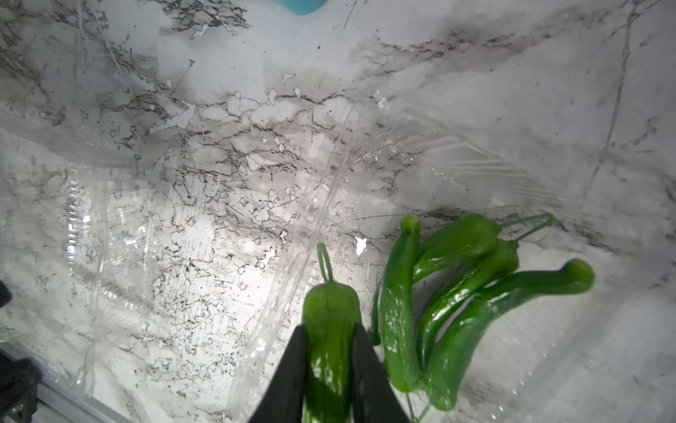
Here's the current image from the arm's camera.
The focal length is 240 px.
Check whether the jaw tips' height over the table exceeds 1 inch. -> yes
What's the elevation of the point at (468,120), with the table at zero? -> 0.0 inches
